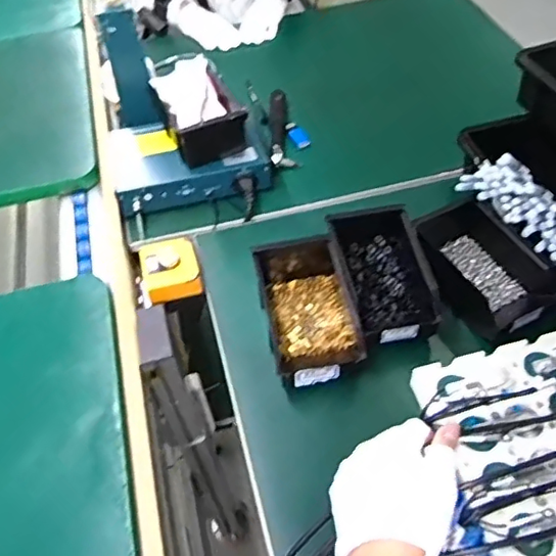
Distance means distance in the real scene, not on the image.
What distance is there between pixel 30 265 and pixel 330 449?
104.6 cm

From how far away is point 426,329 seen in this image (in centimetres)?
70.3

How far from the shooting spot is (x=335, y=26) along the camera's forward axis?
123.8 centimetres

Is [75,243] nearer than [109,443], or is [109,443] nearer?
[109,443]

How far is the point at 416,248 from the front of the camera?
727mm

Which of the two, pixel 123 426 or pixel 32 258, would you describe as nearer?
pixel 123 426

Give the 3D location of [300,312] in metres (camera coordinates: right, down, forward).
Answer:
(0.029, 0.044, 0.753)

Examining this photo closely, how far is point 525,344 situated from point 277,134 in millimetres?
593

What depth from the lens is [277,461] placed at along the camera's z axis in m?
0.659

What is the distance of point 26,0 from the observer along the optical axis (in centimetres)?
134.9

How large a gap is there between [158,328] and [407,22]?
87.9cm

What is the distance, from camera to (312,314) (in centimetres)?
75.3

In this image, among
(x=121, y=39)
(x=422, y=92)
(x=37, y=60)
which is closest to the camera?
(x=121, y=39)

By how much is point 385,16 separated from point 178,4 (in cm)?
43.5

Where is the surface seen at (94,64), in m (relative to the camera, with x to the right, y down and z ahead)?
(-0.350, -0.407, 1.122)

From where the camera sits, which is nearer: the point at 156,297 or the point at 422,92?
the point at 156,297

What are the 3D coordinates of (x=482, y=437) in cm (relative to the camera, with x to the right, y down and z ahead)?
(17.2, 13.4, 49.2)

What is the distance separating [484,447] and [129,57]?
77.9 centimetres

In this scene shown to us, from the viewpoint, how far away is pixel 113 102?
102.5 cm

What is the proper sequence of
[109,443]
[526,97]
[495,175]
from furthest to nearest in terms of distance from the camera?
[526,97], [495,175], [109,443]

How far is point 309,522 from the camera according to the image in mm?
630

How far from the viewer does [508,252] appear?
804 mm

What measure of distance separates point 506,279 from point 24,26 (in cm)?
112.9
